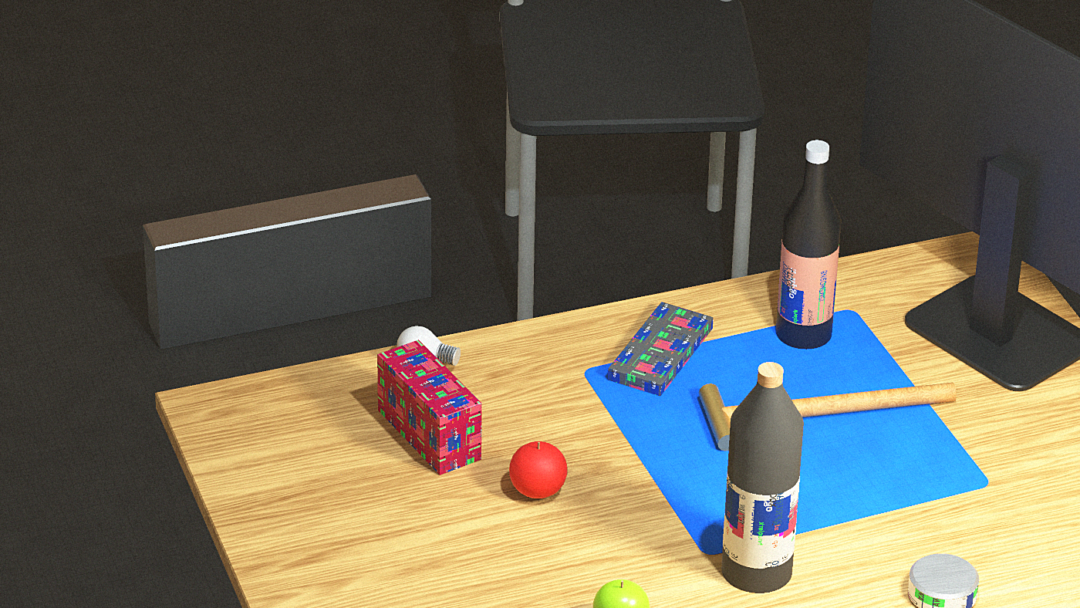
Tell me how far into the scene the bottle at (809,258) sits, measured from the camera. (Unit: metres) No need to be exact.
4.6 metres.
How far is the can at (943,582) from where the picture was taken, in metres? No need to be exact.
4.3 metres.
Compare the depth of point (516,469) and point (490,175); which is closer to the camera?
Point (516,469).
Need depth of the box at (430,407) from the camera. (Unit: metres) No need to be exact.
4.4 metres.
